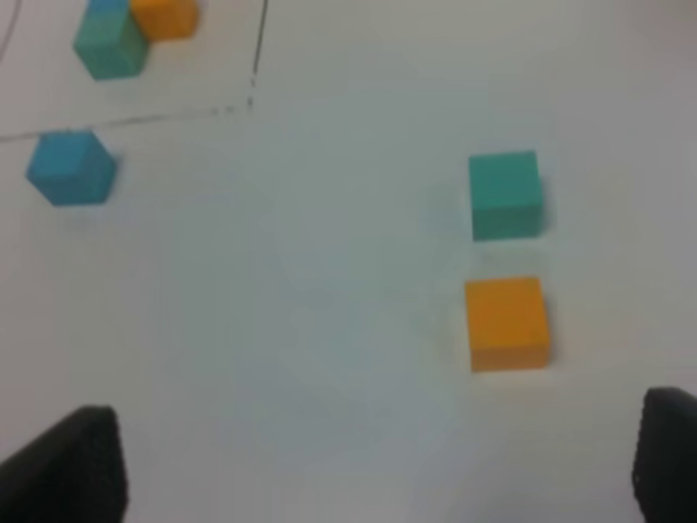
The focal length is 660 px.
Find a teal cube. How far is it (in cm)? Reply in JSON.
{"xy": [506, 195], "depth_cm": 37.5}
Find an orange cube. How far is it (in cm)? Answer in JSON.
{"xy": [506, 315], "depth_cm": 34.1}
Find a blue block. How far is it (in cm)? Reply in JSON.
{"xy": [71, 171], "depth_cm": 43.6}
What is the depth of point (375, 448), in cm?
34.9
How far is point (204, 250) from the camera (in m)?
0.432
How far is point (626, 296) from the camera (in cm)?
37.1
